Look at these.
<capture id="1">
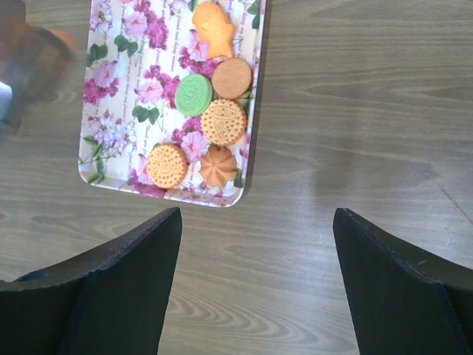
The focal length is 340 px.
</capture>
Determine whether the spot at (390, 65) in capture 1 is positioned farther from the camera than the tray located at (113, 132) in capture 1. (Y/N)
N
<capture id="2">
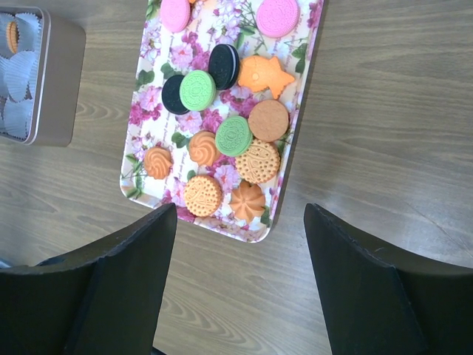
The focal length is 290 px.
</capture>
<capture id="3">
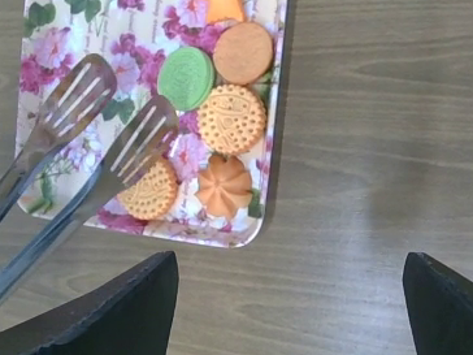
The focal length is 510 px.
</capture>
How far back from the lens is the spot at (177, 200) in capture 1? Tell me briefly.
36.6 centimetres, roughly.
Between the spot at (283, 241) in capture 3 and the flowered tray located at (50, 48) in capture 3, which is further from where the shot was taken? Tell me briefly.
Looks like the flowered tray located at (50, 48) in capture 3.
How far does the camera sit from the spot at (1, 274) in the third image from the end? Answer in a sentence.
It's roughly 49.9 centimetres from the lens.
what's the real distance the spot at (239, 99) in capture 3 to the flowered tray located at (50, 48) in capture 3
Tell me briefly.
Somewhere around 17.5 centimetres.
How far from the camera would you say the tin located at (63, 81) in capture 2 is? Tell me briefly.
Estimated at 40.8 centimetres.
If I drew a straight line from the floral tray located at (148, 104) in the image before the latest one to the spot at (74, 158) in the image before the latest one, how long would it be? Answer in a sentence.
That's roughly 16.5 centimetres.
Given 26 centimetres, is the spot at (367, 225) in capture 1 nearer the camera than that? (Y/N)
Y
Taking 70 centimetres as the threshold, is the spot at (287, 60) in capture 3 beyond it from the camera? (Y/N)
N
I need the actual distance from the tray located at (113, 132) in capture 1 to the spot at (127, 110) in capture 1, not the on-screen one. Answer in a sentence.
It comes to 3.3 centimetres.
